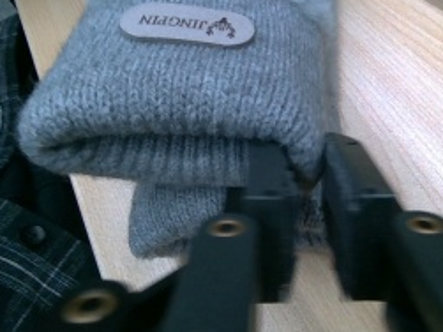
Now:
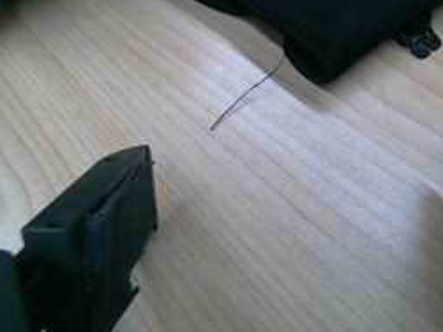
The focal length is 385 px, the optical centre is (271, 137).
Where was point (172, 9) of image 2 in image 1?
[421, 2]
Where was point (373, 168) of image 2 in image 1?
out of view
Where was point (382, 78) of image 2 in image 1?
out of view
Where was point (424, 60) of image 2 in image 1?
out of view
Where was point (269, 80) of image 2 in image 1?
out of view
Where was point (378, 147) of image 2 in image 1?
out of view
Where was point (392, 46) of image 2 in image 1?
out of view
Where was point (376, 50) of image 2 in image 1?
out of view
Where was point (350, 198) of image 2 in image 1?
out of view
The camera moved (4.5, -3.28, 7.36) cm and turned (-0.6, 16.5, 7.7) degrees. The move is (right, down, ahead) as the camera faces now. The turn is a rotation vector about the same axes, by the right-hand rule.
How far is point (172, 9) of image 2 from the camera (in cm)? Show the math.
In image 1: (421, 2)
Lens distortion: small
Corrected for the turn = (421, 2) rotated by (0.6, -16.5, -7.7) degrees = (286, -5)
Shift in x = 286 - 172 = 114 px
Pixels from centre = 286 - 271 = 15 px
Depth = (focal length * move right - pixels from centre * move ahead) / shift = (385 * 4.5 - 15 * 7.36) / 114 = (1732.5 - 110.4) / 114 = 1622.1 / 114 = 14.2 cm
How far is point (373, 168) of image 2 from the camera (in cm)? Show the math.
In image 1: out of view, so can't triangulate
Depth by eye: about 11.0 cm
